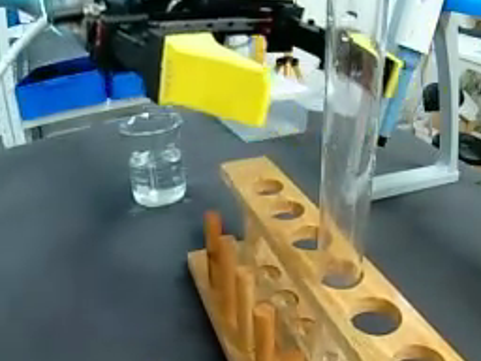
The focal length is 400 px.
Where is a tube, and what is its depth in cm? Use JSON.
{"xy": [357, 2], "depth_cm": 10.6}
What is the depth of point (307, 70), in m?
2.42
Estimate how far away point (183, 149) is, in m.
0.51
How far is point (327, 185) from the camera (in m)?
0.15
